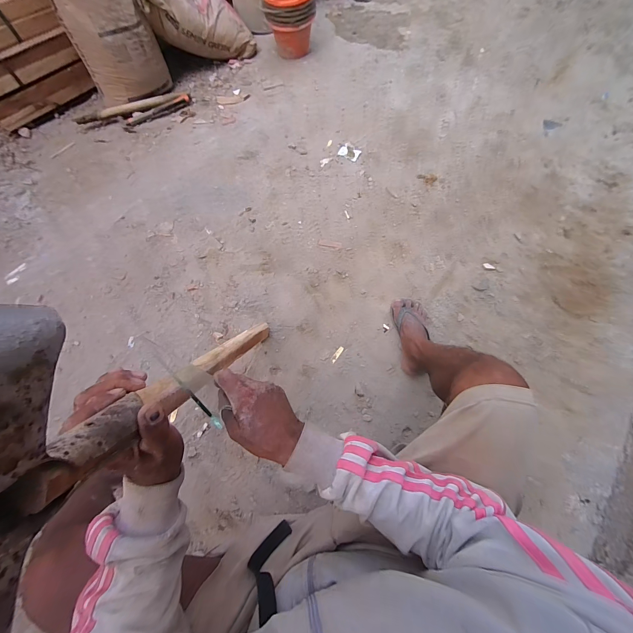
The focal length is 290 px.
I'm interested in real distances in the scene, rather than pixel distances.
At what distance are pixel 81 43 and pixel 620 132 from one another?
238.4 centimetres

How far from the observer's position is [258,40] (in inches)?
65.02

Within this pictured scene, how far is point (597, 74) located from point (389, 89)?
3.555ft

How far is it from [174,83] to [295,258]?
1.33 meters

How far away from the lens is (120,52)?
125.7 cm

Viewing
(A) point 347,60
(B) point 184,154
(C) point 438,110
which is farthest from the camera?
(A) point 347,60

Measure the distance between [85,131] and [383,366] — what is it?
1.75 metres

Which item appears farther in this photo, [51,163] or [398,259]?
[51,163]

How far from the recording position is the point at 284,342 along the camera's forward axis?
0.90 m

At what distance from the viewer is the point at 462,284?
0.98 metres

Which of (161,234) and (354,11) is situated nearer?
(161,234)

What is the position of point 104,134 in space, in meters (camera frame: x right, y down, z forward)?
(-1.010, -0.867, 1.377)

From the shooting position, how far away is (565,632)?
0.582ft

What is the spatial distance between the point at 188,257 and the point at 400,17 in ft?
6.51

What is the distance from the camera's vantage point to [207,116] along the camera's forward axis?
139.8 centimetres

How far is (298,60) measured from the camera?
5.181 ft

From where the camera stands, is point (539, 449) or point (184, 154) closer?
point (539, 449)

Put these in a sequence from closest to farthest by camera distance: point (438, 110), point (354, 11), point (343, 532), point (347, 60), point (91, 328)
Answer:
point (343, 532) < point (91, 328) < point (438, 110) < point (347, 60) < point (354, 11)

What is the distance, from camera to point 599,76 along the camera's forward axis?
1518 mm

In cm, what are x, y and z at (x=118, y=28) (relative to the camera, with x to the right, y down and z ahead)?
(-82.4, -119.5, 119.8)

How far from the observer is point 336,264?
101.6 centimetres

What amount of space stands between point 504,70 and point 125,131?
196.2 centimetres

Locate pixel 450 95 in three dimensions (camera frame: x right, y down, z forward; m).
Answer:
(0.658, -1.083, 1.443)
